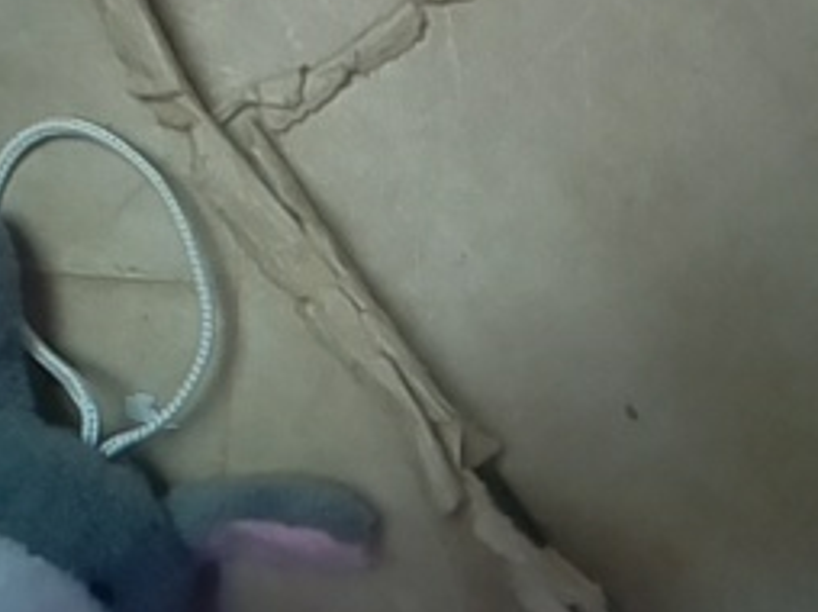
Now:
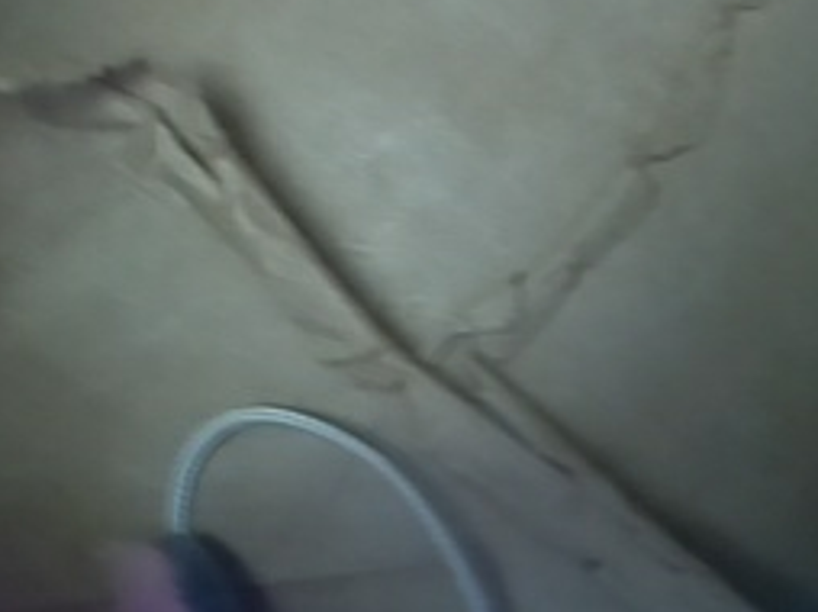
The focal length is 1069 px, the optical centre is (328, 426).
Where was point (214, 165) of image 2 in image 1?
out of view
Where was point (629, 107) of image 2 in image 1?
out of view
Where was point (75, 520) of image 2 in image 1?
out of view
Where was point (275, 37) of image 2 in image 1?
out of view
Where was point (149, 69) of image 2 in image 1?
out of view
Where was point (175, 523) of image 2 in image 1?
out of view
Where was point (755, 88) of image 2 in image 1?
out of view
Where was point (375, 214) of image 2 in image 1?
out of view
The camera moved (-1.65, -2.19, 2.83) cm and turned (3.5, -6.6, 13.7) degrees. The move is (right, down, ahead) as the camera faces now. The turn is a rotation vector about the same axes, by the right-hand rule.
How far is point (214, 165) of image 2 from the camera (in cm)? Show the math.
Match in image 1: out of view, so can't triangulate
Estimated depth ≈ 11.1 cm
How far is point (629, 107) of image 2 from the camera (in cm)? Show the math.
Match in image 1: out of view, so can't triangulate
Estimated depth ≈ 10.7 cm
